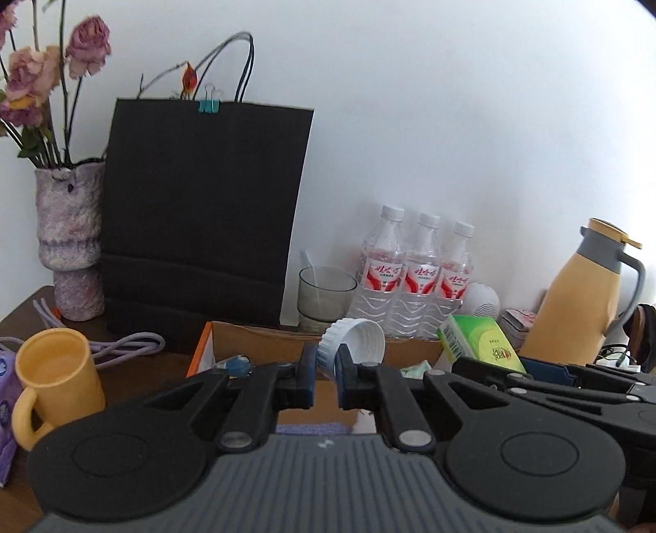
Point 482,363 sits 0.145 metres from the camera.
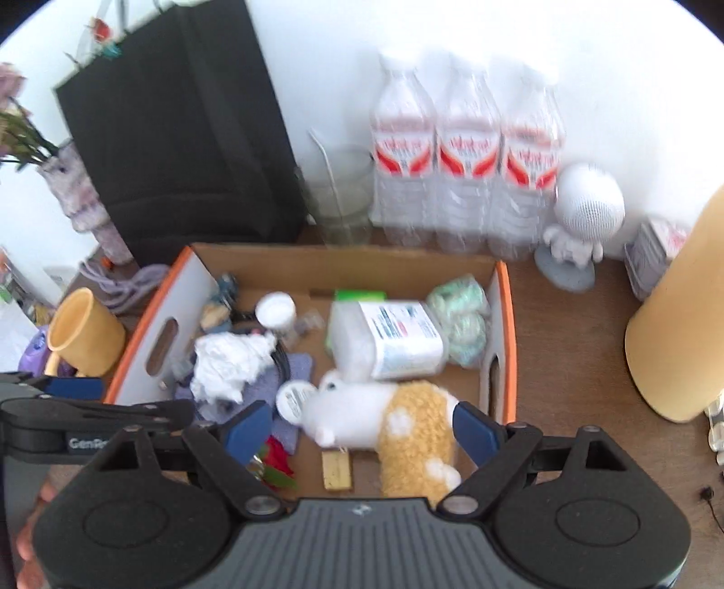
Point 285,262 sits 0.332 metres from the camera.
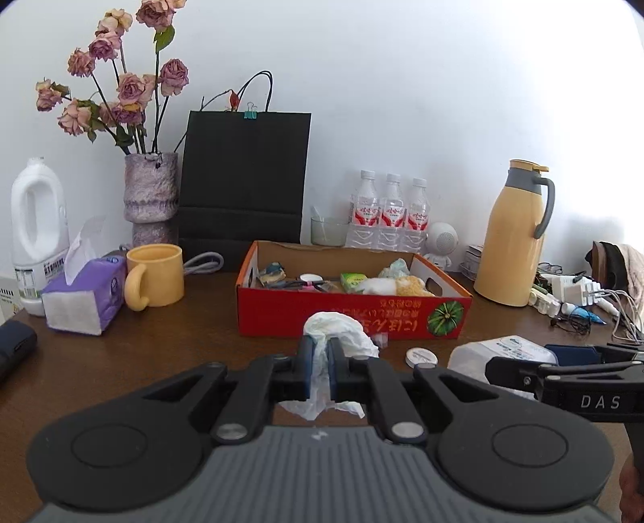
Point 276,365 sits 0.098 metres from the camera.
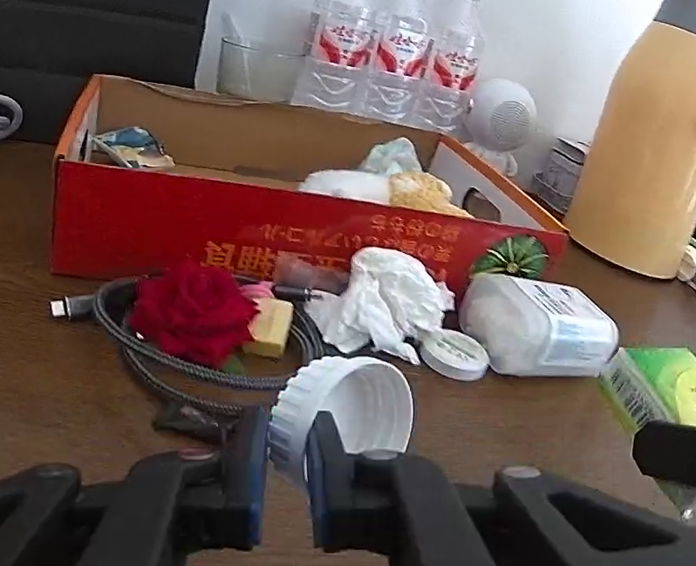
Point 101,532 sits 0.072 metres from the camera.
